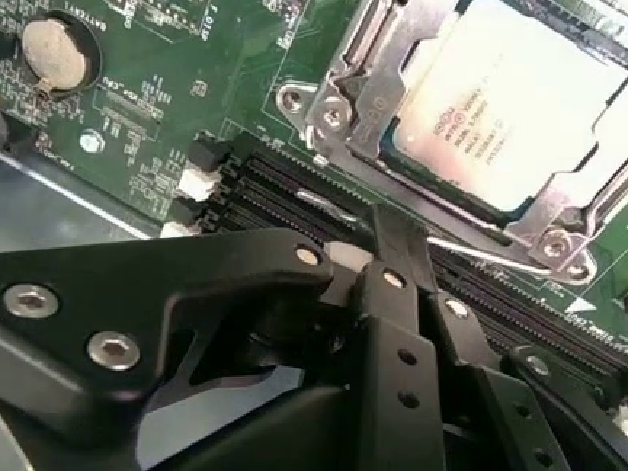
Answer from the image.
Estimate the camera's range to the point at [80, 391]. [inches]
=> 2.7 in
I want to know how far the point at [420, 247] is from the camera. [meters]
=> 0.147 m
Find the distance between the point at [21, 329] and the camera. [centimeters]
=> 7.0 cm
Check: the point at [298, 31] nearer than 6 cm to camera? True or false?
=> False
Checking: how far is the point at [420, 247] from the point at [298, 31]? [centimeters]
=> 6.4 cm
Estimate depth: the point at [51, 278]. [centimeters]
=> 8.0 cm
